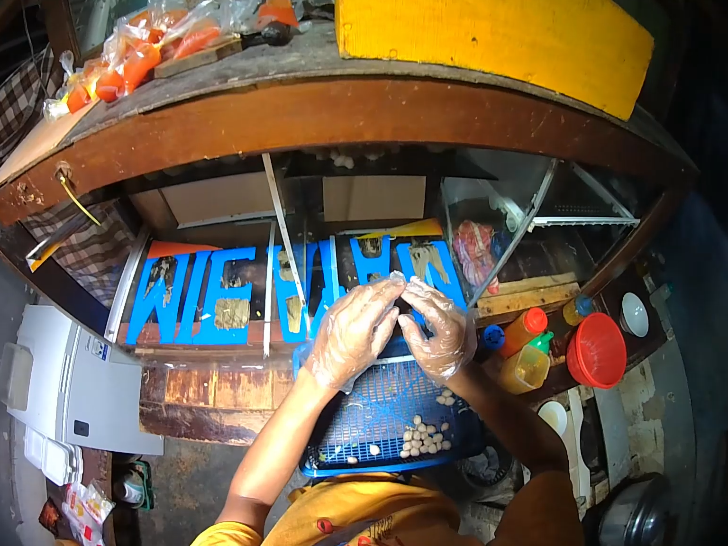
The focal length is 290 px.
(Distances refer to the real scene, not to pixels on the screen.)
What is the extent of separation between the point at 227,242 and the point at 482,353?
0.758 m

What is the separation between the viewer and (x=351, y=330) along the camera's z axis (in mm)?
342

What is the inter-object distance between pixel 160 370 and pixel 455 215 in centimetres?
93.5

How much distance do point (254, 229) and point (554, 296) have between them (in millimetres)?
846

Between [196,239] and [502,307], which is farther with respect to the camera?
[196,239]

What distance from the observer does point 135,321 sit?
0.549 metres

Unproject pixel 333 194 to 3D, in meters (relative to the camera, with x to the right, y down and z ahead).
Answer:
(-0.075, -0.198, 0.723)

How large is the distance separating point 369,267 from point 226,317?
345 mm

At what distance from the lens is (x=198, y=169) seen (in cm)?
51.6

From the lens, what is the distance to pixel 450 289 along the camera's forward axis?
2.189ft

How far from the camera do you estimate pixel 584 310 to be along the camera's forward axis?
1.960ft

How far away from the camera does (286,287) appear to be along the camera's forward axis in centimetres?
64.4

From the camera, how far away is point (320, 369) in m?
0.354

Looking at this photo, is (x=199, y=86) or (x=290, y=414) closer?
(x=199, y=86)

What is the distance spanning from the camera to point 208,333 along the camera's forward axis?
1.830 feet

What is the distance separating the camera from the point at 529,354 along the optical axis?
24.39 inches

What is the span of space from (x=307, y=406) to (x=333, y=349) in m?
0.087

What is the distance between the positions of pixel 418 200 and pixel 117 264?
3.717ft

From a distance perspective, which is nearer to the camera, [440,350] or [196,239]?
[440,350]

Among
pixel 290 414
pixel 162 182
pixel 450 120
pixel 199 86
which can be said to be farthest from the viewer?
pixel 162 182

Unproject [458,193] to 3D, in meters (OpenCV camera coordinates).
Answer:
(0.278, -0.231, 0.804)

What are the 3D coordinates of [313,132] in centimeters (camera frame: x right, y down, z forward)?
(-4.1, -11.9, 22.4)

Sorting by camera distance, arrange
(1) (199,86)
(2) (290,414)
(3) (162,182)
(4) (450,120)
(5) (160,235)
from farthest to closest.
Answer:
1. (5) (160,235)
2. (3) (162,182)
3. (2) (290,414)
4. (4) (450,120)
5. (1) (199,86)
